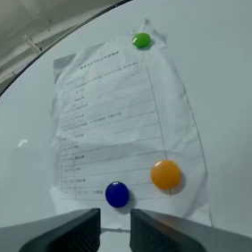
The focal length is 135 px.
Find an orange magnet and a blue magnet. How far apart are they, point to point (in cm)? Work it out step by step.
Orange magnet: at (165, 173), depth: about 12.7 cm
Blue magnet: at (117, 194), depth: about 14.4 cm
Offset in the image plane: about 5.4 cm
Depth offset = 14.4 - 12.7 = 1.7 cm
Total distance = sqrt(offset in the image plane^2 + depth offset^2) = sqrt(5.4^2 + 1.7^2) = 5.7 cm
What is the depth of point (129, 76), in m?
0.178
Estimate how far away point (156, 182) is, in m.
0.130
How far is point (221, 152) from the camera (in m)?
0.113
